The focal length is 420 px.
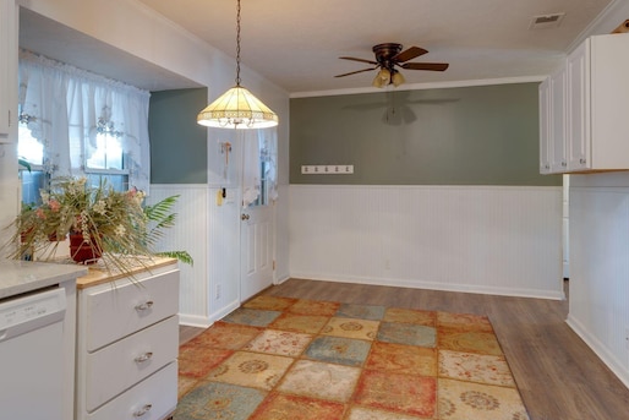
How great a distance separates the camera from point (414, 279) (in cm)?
522

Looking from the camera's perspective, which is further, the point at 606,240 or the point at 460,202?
the point at 460,202

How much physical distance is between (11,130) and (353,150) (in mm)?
4137

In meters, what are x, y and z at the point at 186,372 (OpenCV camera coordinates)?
(-0.85, 1.08, 2.75)

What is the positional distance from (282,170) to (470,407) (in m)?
3.65

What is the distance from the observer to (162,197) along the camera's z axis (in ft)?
12.4

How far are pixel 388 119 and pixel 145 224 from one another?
12.7ft

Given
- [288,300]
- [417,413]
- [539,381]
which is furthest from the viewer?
[288,300]

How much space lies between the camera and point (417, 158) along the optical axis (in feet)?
17.0

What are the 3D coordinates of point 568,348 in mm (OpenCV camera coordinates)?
(1944, 1060, 3333)

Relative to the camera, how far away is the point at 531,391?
8.64ft

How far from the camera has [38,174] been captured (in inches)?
106

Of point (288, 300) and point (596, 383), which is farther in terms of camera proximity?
point (288, 300)

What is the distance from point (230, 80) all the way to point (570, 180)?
10.9ft

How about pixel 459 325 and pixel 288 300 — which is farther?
pixel 288 300

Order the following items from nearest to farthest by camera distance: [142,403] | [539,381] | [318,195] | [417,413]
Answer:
[142,403] < [417,413] < [539,381] < [318,195]

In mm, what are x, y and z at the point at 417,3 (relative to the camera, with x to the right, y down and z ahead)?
(699, -1409, 2851)

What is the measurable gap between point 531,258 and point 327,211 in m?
2.43

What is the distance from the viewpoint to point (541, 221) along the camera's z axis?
4795mm

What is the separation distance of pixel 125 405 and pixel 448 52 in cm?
374

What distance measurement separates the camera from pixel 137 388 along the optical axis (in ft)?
6.19

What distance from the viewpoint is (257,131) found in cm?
461

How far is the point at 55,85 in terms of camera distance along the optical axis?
273cm
